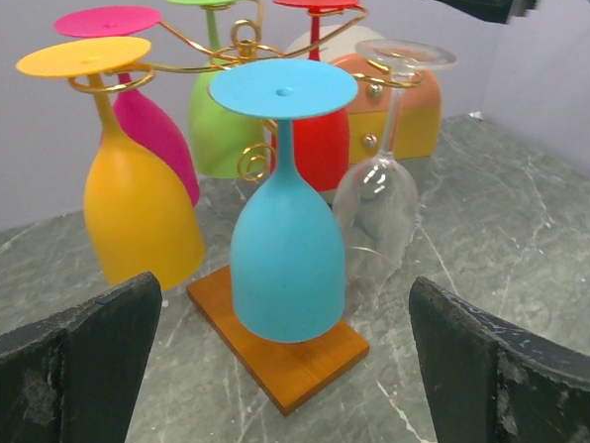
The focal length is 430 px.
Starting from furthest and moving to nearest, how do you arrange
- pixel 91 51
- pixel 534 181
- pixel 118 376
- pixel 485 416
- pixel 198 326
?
pixel 534 181, pixel 198 326, pixel 91 51, pixel 118 376, pixel 485 416

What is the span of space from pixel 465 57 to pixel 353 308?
0.672m

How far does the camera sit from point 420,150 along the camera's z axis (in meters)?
0.646

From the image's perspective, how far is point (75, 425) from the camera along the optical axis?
9.3cm

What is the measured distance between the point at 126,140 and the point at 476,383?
0.272m

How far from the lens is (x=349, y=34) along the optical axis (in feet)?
2.039

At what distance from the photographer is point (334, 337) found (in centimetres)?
48.1

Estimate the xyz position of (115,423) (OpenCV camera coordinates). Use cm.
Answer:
(-4.8, 5.4, 11.2)

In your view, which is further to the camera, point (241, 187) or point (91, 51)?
point (241, 187)

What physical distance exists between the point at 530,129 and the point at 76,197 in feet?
3.012

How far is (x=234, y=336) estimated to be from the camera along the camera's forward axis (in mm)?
484

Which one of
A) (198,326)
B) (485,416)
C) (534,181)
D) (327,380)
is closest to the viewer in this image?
(485,416)

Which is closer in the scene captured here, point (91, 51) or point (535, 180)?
point (91, 51)

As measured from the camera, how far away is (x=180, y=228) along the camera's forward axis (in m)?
0.321

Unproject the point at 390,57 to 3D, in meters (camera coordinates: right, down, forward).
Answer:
(0.065, -0.111, 0.290)

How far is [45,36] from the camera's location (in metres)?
0.576

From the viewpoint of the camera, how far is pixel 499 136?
91.4 centimetres

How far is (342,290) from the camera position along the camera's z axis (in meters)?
0.306

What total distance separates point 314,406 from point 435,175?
50.8 centimetres

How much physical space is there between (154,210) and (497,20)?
315 mm

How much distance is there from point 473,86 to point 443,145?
209 millimetres

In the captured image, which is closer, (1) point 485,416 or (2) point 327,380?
(1) point 485,416

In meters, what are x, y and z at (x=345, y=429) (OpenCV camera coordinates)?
(0.050, 0.205, 0.416)
